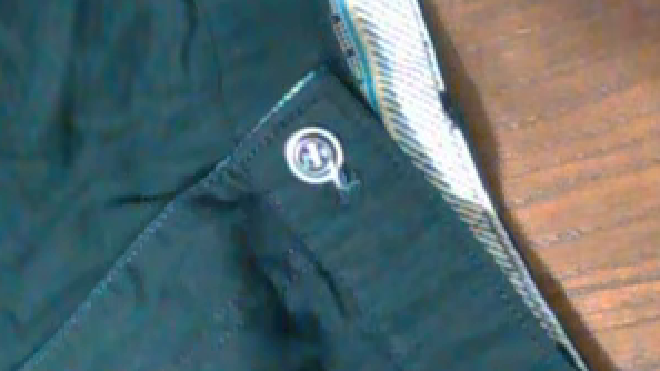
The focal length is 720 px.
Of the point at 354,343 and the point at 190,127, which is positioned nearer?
the point at 354,343

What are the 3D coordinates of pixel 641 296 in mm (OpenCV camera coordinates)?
(82, 30, 190)

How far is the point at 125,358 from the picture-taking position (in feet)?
0.772

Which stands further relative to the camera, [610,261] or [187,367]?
[187,367]

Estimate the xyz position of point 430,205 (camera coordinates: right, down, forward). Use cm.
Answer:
(2.8, 0.6, 20.3)

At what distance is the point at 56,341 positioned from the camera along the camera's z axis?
0.244 meters

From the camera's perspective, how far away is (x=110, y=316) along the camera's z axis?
238mm

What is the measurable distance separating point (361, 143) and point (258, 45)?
47 mm

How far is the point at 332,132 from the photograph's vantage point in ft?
0.698

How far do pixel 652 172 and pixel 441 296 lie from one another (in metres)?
0.064

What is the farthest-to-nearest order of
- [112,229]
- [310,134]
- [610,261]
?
[112,229], [310,134], [610,261]

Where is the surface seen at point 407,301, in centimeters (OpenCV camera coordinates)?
(2.2, 3.3, 20.5)

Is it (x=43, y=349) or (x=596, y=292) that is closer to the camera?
(x=596, y=292)

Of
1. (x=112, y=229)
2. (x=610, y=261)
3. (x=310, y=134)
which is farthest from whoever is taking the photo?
(x=112, y=229)

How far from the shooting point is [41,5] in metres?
0.254

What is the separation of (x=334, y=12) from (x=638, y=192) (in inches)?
3.93

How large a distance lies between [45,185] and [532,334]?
0.168 meters

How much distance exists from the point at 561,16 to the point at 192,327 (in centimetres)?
14.3

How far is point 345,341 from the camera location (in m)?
0.212

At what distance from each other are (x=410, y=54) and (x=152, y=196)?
0.094 meters

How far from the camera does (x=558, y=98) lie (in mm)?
200

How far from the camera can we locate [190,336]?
0.229 m

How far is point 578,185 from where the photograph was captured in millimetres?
197
